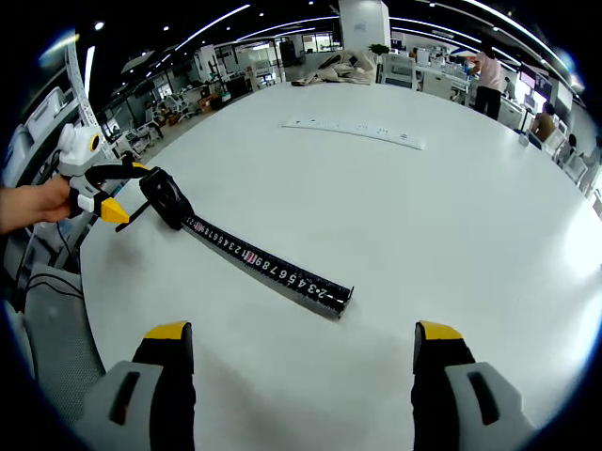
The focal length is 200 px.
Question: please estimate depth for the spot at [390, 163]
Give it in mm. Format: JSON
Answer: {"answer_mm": 275}

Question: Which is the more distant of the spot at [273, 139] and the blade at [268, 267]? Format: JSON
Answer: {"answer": "spot at [273, 139]"}

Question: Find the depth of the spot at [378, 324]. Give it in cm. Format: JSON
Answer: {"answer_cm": 14.8}

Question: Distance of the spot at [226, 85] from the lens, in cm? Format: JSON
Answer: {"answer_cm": 351.8}

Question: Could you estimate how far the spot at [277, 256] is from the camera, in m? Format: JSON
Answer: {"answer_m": 0.203}

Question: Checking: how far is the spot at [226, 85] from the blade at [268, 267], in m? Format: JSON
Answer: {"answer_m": 5.197}

